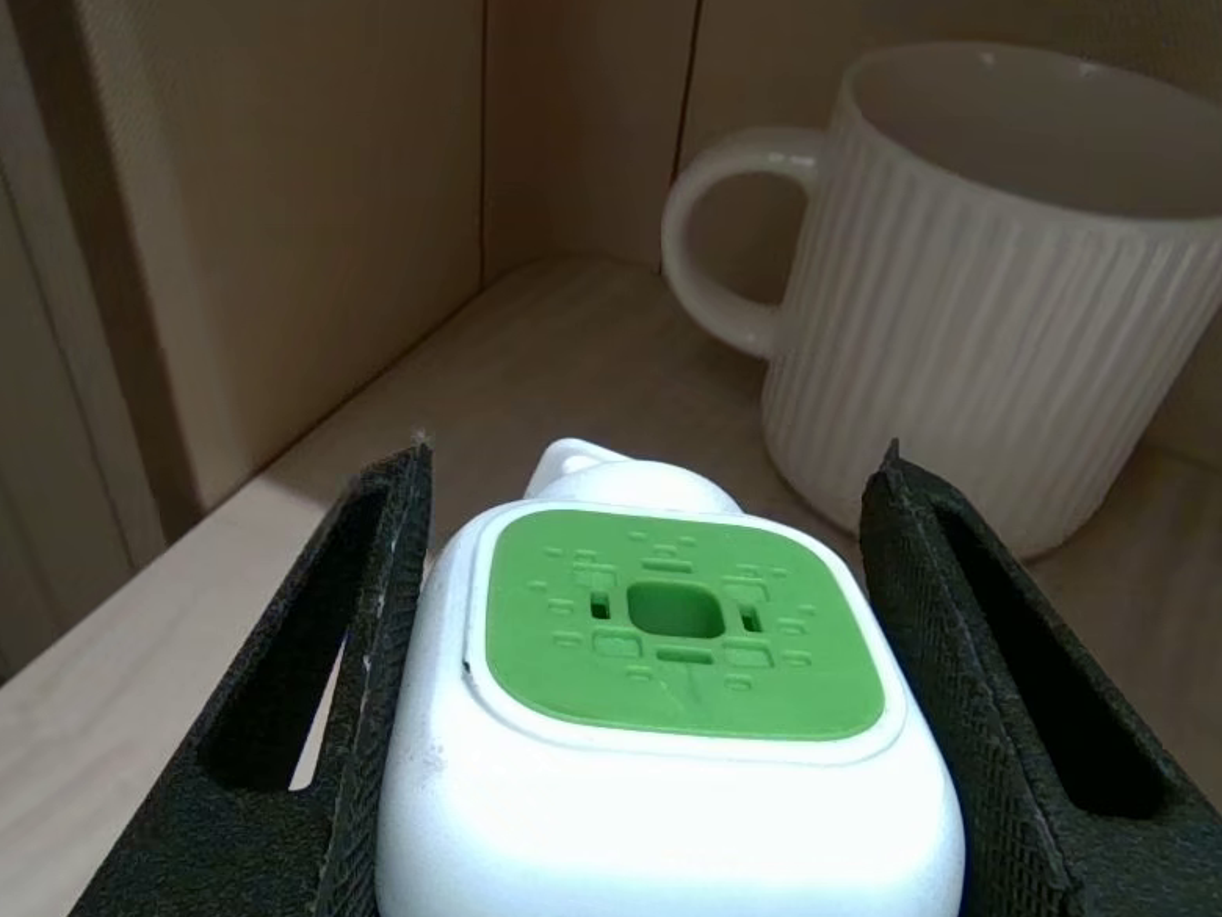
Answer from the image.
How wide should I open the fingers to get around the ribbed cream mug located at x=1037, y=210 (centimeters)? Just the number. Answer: 11.6
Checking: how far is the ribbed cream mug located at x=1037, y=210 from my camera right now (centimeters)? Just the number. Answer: 19.4
